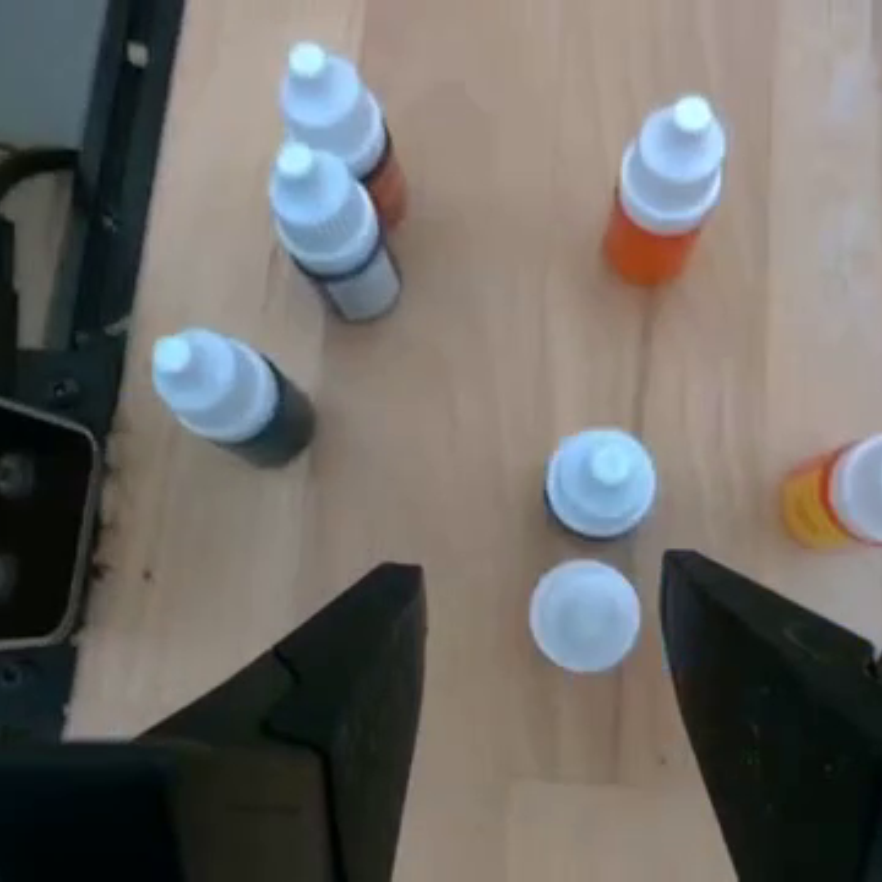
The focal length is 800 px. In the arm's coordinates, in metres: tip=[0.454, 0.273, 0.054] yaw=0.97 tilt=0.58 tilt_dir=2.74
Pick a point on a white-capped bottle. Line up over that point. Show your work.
White-capped bottle: pixel (581, 616)
Spot straight below the gripper: (548, 583)
Gap right in the image ~ 0.005 m
Gap up in the image ~ -0.005 m
Image right, in the arm's axes = (cos(yaw), sin(yaw)) = (cos(0.97), sin(0.97)) = (0.565, 0.825)
Image up, in the arm's axes = (-sin(yaw), cos(yaw)) = (-0.825, 0.565)
Move = gap right * image right + gap up * image up = 0.005 * (0.565, 0.825) + (-0.005) * (-0.825, 0.565) = (0.007, 0.001) m
Goal = tip + move = (0.454, 0.273) + (0.007, 0.001) = (0.461, 0.274) m
Length of the move = sqrt(0.007**2 + 0.001**2) = 0.007 m
Lined up to begin with (within 0.02 m)? 0.007 < 0.02, so yes
